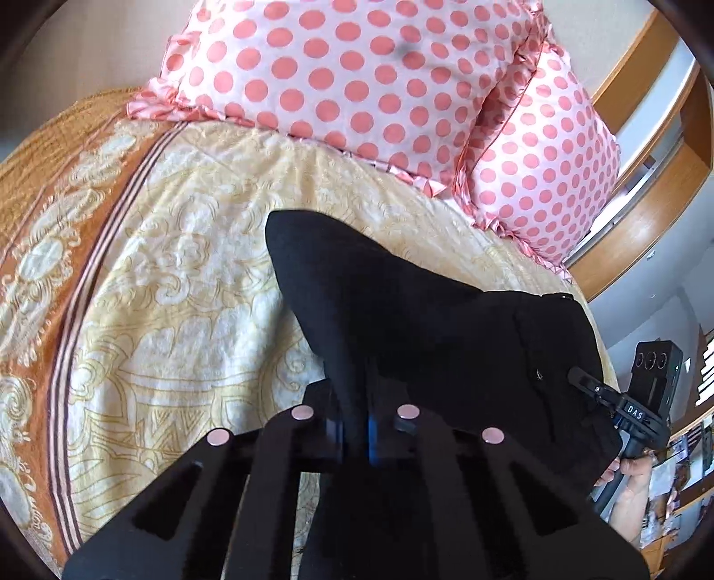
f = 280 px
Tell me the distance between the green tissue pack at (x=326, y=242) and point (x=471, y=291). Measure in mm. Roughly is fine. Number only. no green tissue pack visible
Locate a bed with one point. (x=179, y=286)
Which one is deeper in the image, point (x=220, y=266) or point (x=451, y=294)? point (x=451, y=294)
